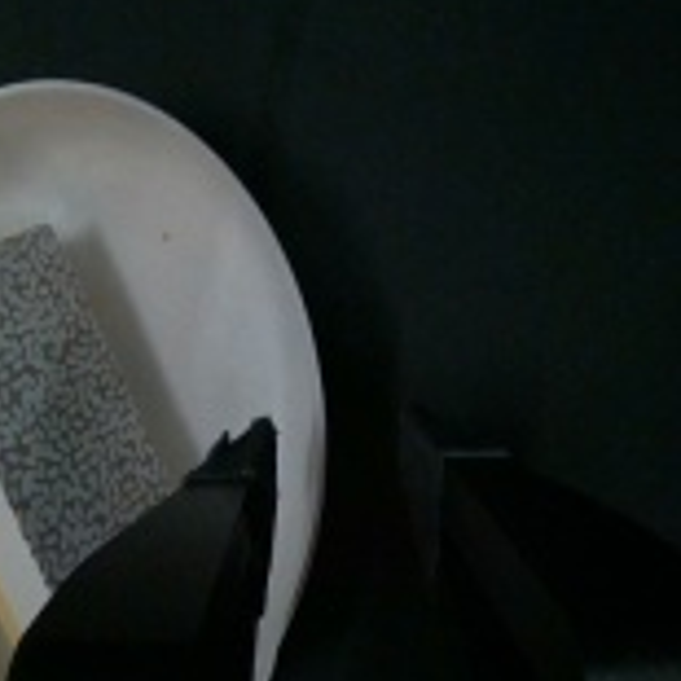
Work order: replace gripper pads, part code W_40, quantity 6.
Operator: I'm checking: point column 577, row 331 further than 0.32 m from the camera?
Robot: No
Operator: How far is the spot at pixel column 213, row 287 located from point column 546, row 134? Answer in metres.
Robot: 0.087
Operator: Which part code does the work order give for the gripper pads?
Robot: The part code for the gripper pads is W_40.
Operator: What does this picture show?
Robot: A dim close-up shows a pale round dish holding a speckled grey block-like item on a dark surface, with black gripper fingers in front.
Operator: What's the range from the camera to the spot at pixel column 213, row 287? Answer in metres.
Robot: 0.167
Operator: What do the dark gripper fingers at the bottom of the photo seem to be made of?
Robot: They seem to be made of hard black plastic or a similar rigid material.
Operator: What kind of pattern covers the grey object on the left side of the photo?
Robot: It has a mottled pattern of small, irregular light and dark grey squiggles.
